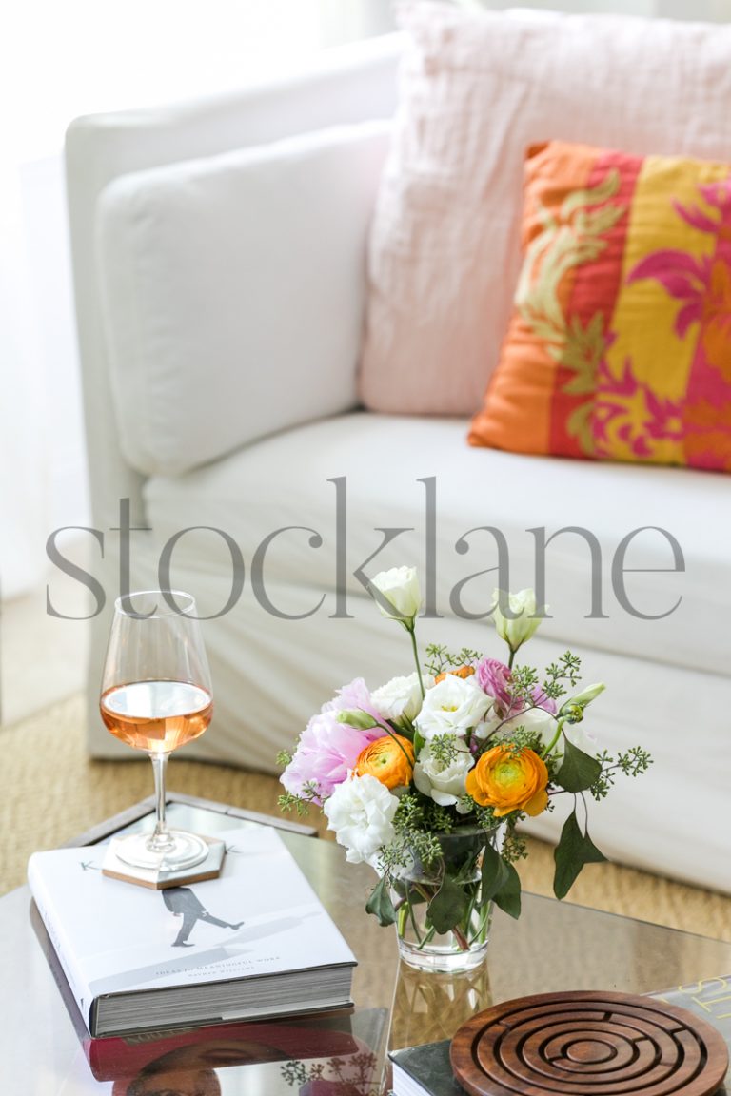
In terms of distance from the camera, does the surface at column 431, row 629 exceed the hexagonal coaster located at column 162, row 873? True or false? True
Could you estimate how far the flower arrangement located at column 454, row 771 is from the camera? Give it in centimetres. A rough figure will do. I'd say 160 centimetres.
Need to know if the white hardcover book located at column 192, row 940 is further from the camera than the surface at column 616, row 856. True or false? False
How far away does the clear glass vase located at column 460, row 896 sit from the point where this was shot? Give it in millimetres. The depth is 1626 millimetres.
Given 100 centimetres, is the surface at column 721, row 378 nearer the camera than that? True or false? False
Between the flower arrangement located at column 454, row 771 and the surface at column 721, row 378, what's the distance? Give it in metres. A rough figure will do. Just about 1.00 metres.
